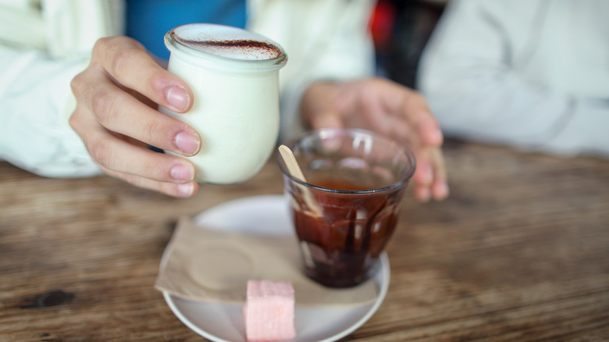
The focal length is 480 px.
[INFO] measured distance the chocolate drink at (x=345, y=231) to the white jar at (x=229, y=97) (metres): 0.106
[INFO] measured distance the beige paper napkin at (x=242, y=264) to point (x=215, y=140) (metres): 0.096
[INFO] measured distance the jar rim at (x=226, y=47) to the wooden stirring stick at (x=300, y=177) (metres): 0.089
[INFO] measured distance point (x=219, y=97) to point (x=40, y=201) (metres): 0.200
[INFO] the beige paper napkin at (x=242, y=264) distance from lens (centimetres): 31.5
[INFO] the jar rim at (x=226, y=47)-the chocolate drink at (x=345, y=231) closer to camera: jar rim
